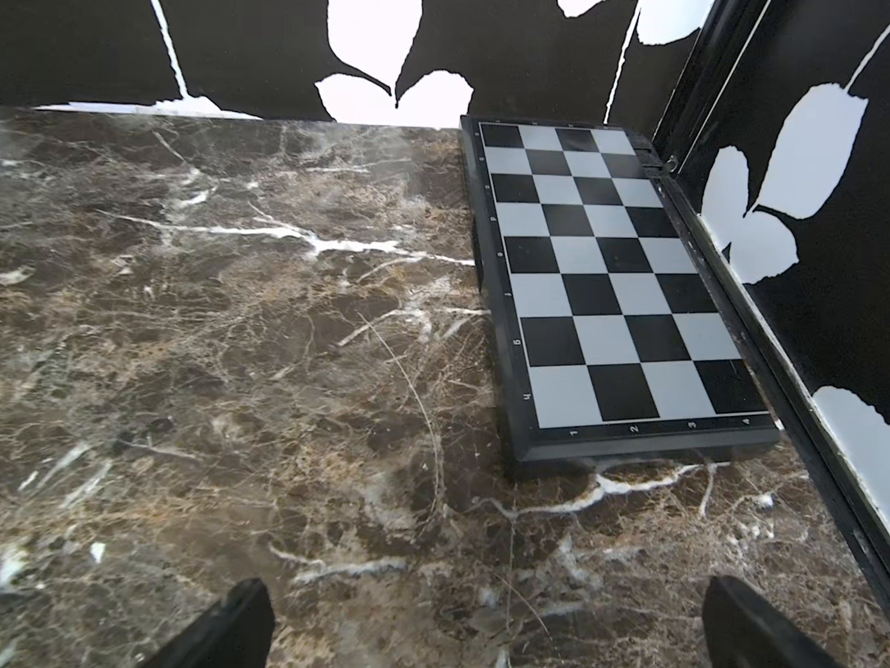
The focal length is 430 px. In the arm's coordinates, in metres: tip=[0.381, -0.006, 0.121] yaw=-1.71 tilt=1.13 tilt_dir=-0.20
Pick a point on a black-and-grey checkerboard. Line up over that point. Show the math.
Black-and-grey checkerboard: at (605, 286)
Where the gripper would land: (449, 650)
Error right in the picture ≈ 0.085 m
Error up in the picture ≈ 0.178 m
Picture right, in the arm's axes = (cos(yaw), sin(yaw)) = (cos(-1.71), sin(-1.71)) = (-0.139, -0.990)
Picture up, in the arm's axes = (-sin(yaw), cos(yaw)) = (0.990, -0.139)
Move = error right × picture right + error up × picture up = 0.085 × (-0.139, -0.990) + 0.178 × (0.990, -0.139) = (0.164, -0.109) m
Target = tip + move = (0.381, -0.006) + (0.164, -0.109) = (0.545, -0.115) m
Distance to move = √(0.164² + (-0.109)²) = 0.197 m
Already lined up (within 0.02 m)? 0.197 ≥ 0.02, so no
